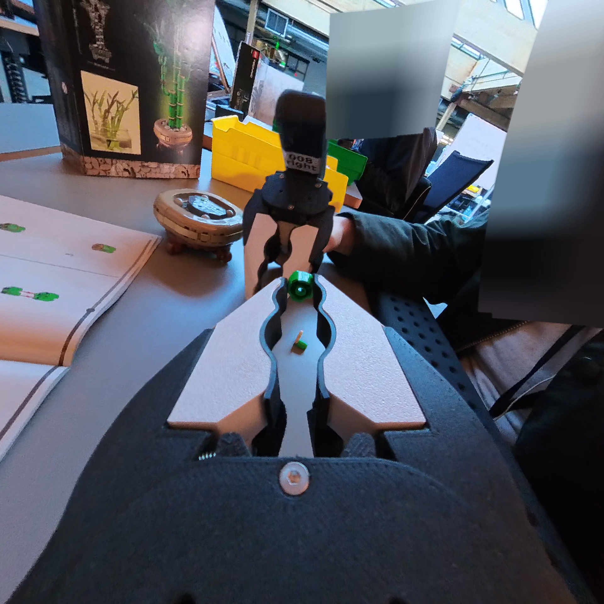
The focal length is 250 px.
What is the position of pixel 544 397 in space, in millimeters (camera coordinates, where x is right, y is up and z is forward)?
(229, -90, 240)

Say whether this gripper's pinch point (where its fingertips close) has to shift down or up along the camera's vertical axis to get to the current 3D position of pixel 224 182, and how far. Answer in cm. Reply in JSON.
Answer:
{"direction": "up", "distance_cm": 24.1}

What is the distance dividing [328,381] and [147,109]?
0.481 metres

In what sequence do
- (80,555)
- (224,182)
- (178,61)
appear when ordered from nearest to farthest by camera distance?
(80,555), (178,61), (224,182)

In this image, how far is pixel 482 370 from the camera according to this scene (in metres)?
0.349

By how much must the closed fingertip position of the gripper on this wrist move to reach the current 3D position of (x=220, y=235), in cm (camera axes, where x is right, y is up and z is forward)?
(-8.9, 5.9, 12.4)

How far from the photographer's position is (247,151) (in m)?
0.493

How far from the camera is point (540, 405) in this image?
24.1cm

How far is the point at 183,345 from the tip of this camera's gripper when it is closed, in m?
0.122

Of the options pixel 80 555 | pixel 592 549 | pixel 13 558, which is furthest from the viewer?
pixel 592 549

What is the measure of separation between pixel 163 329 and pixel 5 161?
13.30 inches

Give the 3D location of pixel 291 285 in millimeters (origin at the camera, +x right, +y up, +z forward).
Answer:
(-6, 10, 148)

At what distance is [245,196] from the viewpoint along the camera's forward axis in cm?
52.2

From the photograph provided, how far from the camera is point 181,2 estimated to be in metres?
0.333

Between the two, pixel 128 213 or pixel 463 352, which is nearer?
pixel 128 213

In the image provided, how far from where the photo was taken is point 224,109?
888 millimetres

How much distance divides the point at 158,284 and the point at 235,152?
0.369 metres

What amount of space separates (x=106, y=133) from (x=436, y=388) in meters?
0.484

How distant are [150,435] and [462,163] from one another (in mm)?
1515

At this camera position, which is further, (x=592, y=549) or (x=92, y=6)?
(x=92, y=6)

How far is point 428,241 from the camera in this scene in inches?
15.49

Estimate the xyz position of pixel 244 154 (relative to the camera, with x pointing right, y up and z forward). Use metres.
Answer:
(-0.112, 0.289, 0.498)

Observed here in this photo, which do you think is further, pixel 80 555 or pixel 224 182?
pixel 224 182

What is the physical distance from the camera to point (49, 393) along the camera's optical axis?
0.151 metres

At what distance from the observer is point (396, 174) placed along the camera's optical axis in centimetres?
104.3

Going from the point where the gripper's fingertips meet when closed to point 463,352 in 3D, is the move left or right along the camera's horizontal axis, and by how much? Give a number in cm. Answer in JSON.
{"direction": "right", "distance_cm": 24.7}

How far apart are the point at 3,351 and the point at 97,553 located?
0.187m
